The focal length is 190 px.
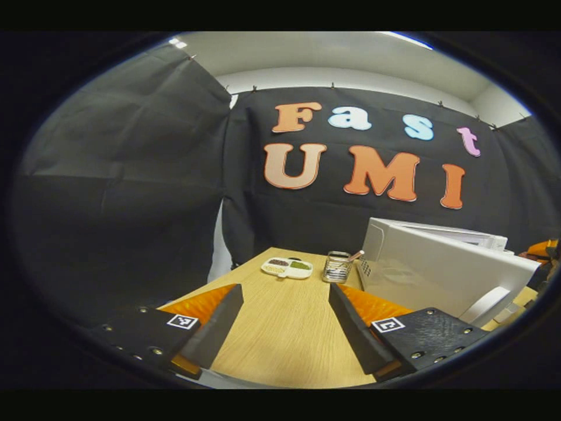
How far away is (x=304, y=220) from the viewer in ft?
2.993

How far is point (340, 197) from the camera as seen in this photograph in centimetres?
85.4

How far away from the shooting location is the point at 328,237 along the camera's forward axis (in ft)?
2.908

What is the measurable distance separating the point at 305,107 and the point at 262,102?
0.975 feet

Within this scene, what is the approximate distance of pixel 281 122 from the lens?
3.141 feet

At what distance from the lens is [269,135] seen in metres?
0.979

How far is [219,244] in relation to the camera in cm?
110.8

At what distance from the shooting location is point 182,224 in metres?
0.840

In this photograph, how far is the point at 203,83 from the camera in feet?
2.616

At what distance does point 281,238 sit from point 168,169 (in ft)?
2.242

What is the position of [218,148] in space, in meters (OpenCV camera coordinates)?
(-0.377, -0.424, 1.031)

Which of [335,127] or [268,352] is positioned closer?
[268,352]

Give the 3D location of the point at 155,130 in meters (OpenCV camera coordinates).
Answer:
(-0.545, -0.399, 0.607)

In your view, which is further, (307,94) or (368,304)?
(307,94)

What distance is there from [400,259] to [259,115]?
110.3cm

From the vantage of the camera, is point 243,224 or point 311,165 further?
point 243,224

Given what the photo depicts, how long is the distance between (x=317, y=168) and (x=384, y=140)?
400 millimetres
